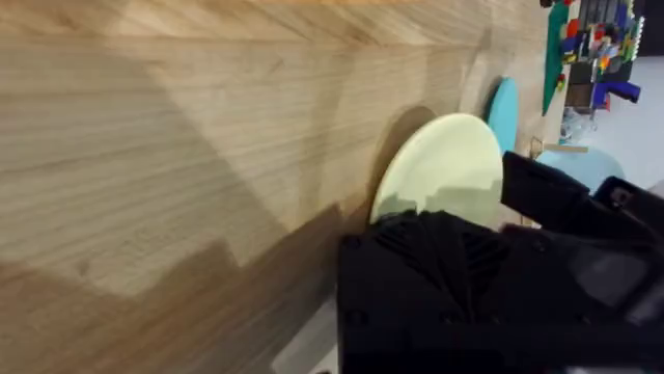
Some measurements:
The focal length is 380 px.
Operator: Report the depth difference of the spot at column 547, row 59 with respect to the spot at column 131, row 256. Answer in a sentence.
Robot: From the viewpoint, the spot at column 547, row 59 is farther than the spot at column 131, row 256 by approximately 45.9 centimeters.
Operator: How far away from the viewer does the spot at column 112, row 197 sit? Answer in a sentence.
Robot: The distance between the lens and the spot at column 112, row 197 is 8.8 centimeters.
Operator: Who's farther from the camera here, the spot at column 27, row 332 or the spot at column 662, row 168? Answer in a sentence.
Robot: From the camera's viewpoint, the farther of the spot at column 27, row 332 and the spot at column 662, row 168 is the spot at column 662, row 168.
Operator: is the spot at column 83, row 269 closer than 16 centimeters to the camera
Reply YES or NO.
Robot: YES
Operator: Range to the spot at column 219, row 327? Answer in a sentence.
Robot: Measured from the camera, the spot at column 219, row 327 is 12.2 centimeters away.
Operator: I need the actual distance from the spot at column 219, row 327 to the spot at column 27, row 332, not the on-screen one. Answer in a sentence.
Robot: The 3D distance between the spot at column 219, row 327 and the spot at column 27, row 332 comes to 5.3 centimeters.
Operator: How much distance lies between the spot at column 662, row 168 and the spot at column 547, row 59, point to point? Answer in a sentence.
Robot: The distance separating the spot at column 662, row 168 and the spot at column 547, row 59 is roughly 211.3 centimeters.
